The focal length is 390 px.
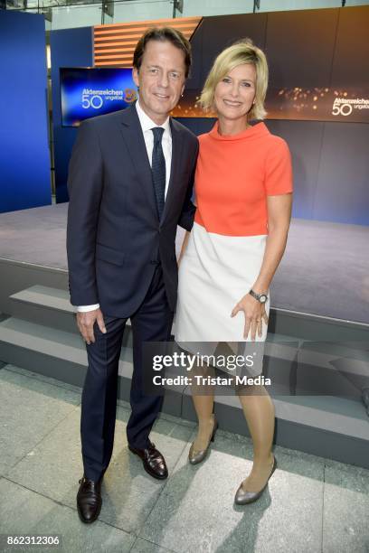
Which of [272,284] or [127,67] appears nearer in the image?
[272,284]

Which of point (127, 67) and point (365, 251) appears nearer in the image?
point (365, 251)

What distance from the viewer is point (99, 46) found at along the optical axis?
23.1 ft

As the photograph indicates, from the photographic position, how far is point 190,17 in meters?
6.24

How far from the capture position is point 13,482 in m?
1.76

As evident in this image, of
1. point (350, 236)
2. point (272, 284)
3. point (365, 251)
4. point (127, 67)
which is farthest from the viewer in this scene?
point (127, 67)

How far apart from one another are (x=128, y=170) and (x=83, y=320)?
578 mm

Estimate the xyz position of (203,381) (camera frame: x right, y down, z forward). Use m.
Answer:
(0.09, 0.51, 1.86)

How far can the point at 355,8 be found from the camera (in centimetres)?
530

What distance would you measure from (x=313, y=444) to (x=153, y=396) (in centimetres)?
89

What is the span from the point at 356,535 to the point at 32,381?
6.56 ft

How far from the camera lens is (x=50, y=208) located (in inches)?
250

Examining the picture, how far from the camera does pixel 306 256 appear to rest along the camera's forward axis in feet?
13.0

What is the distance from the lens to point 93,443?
1.62 metres

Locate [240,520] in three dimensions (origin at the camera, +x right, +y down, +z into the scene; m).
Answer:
(0.23, 1.03, 1.62)

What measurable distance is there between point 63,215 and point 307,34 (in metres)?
4.41

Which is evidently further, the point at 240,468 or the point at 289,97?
the point at 289,97

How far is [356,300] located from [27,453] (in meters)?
2.30

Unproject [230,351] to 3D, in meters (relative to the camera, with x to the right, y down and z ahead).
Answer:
(0.19, 0.32, 1.64)

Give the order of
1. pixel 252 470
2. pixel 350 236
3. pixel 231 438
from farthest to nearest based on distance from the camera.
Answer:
pixel 350 236, pixel 231 438, pixel 252 470

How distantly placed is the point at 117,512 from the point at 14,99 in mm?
5816

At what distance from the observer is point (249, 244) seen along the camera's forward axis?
4.83 feet

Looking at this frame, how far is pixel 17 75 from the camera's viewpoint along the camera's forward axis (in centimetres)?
559
